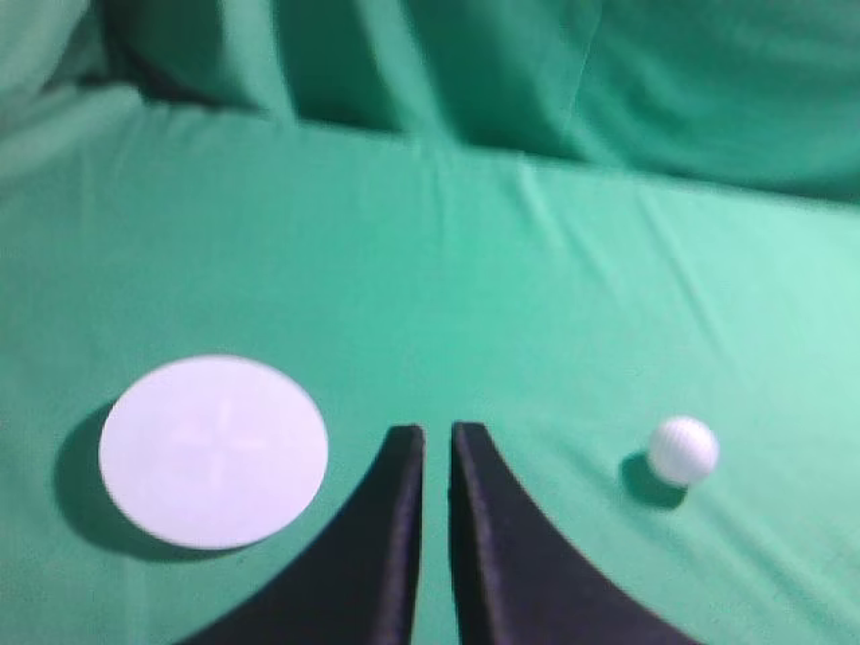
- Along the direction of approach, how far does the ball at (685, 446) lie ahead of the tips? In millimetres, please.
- 238 mm
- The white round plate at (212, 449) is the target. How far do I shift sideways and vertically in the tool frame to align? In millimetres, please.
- 122 mm to the left, then 134 mm down
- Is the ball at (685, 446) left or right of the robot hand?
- right
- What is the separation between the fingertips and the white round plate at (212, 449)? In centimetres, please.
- 27.6 cm
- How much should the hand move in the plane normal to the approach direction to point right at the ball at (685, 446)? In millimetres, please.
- 148 mm to the right, then 150 mm down
